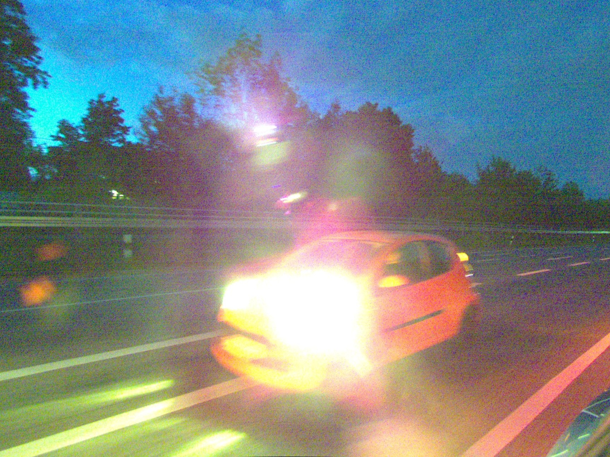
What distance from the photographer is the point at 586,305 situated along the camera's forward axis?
8.05m

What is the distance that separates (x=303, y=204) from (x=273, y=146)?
159 inches

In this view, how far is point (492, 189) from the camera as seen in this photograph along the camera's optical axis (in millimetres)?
42036

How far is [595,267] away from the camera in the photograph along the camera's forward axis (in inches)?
646

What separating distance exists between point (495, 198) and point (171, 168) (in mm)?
36908

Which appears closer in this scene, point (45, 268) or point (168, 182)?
point (45, 268)

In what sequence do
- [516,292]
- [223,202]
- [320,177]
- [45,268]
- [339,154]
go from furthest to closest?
[339,154], [320,177], [223,202], [45,268], [516,292]

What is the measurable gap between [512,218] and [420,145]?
58.0ft

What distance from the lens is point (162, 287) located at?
9212 mm

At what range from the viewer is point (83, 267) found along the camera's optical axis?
36.4 ft

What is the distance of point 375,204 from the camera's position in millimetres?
28379

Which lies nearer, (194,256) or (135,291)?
(135,291)

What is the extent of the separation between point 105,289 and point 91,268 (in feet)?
9.77

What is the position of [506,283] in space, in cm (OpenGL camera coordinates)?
(570, -149, -1100)

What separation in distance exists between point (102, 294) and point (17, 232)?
8.50 meters

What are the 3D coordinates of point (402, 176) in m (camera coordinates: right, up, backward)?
(7.11, 3.68, -27.88)

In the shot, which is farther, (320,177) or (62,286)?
(320,177)

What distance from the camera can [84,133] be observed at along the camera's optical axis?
33.0 meters

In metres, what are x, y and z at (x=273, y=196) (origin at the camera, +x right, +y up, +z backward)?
(-1.92, 1.83, -22.40)

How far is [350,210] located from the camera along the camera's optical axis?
86.9 feet

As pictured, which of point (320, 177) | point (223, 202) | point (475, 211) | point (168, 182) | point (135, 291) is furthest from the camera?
point (475, 211)

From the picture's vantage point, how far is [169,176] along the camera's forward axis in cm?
1795

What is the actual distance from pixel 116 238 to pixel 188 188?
6.03m
